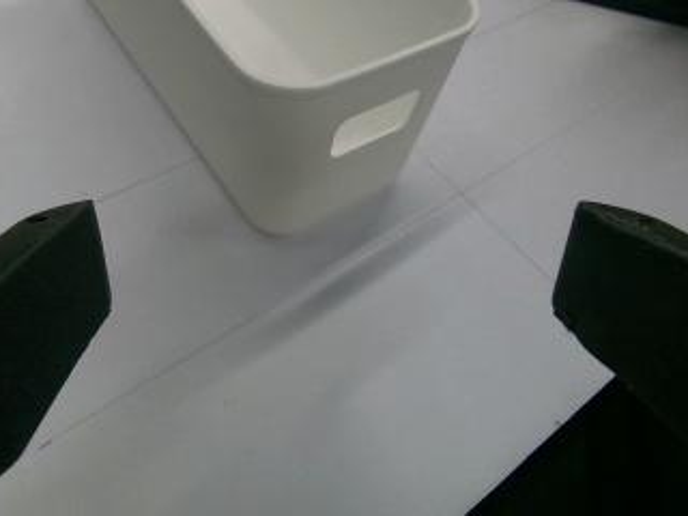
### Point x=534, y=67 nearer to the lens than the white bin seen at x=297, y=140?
No.

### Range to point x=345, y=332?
20.2 centimeters.

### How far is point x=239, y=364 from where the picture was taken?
18.7 centimeters.

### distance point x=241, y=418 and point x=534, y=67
28.6 centimeters.

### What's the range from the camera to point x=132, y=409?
17.1 centimeters.

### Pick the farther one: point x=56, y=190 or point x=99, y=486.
Point x=56, y=190.

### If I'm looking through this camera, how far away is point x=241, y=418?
17.7 centimeters.

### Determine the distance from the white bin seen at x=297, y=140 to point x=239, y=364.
9.2 centimeters.

